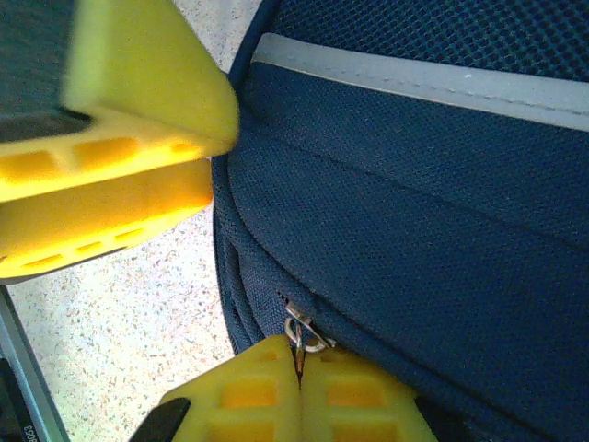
Judging from the image, how far is the spot at pixel [247, 83] from the spot at pixel [268, 423]?
[A] 15cm
[B] 9cm
[C] 38cm
[D] 24cm
[B]
Estimate depth: the spot at pixel [70, 332].
[A] 64cm
[B] 14cm
[C] 7cm
[D] 30cm
[D]
Find the distance between the spot at pixel [67, 226] and the camera.
[A] 2cm
[B] 9cm
[C] 4cm
[B]
